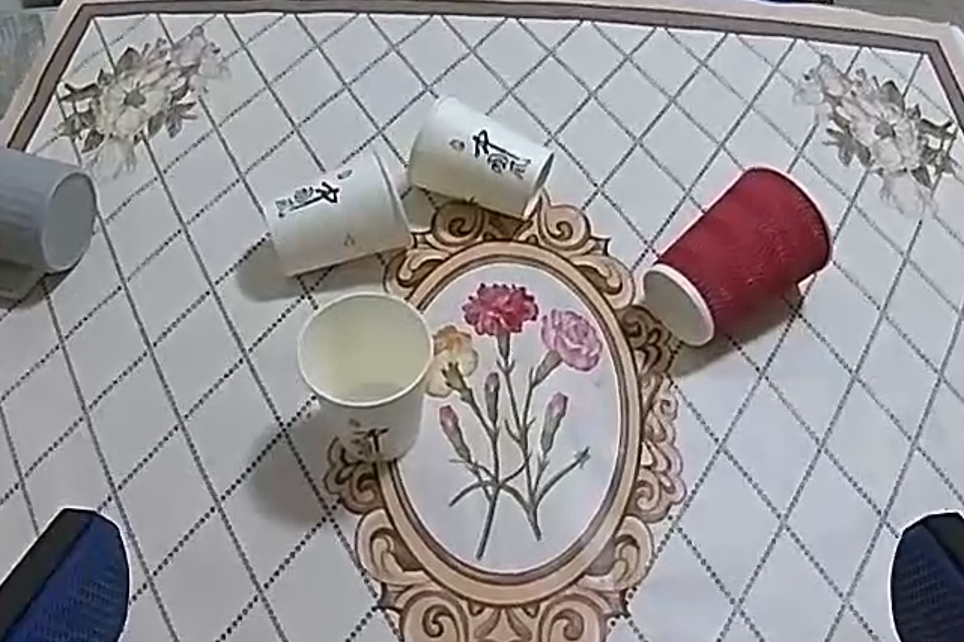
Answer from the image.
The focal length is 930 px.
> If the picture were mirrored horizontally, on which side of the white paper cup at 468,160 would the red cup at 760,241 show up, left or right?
left
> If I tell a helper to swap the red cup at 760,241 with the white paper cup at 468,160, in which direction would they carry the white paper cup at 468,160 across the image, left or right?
right
